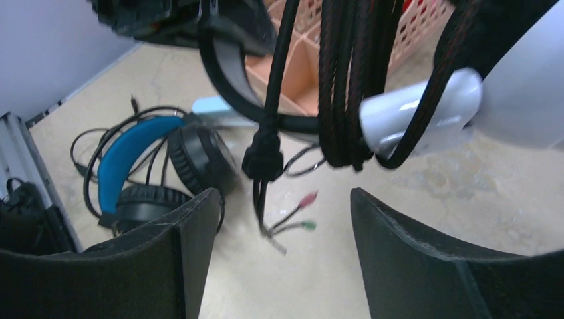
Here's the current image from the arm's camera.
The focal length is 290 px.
**Question:** Between pixel 34,181 and pixel 456,198, which is further from where the shot was taken?
**Answer:** Pixel 34,181

**Question:** Tell me: pixel 439,273 or pixel 177,153, which is nearer the camera?
**Answer:** Pixel 439,273

**Question:** Work out which of pixel 307,72 and pixel 365,109 is closer to the camera.
**Answer:** Pixel 365,109

